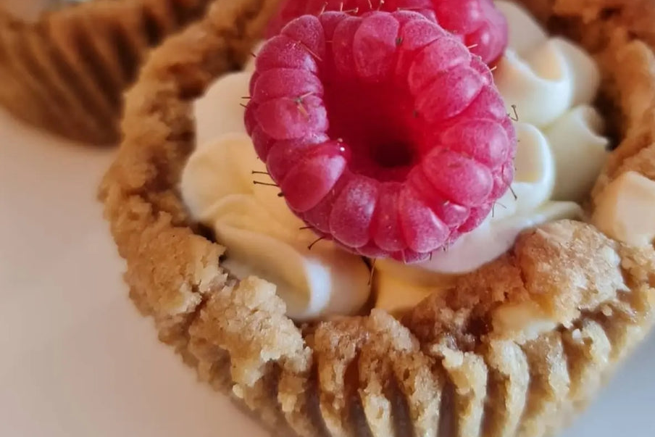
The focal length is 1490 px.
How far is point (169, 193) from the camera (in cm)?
16.0
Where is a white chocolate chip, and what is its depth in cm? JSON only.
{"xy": [634, 209], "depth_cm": 15.1}
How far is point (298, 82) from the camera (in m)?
0.14
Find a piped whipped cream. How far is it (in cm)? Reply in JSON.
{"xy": [343, 274], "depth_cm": 15.2}
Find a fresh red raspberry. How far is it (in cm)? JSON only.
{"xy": [381, 130], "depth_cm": 14.4}
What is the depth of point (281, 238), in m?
0.15
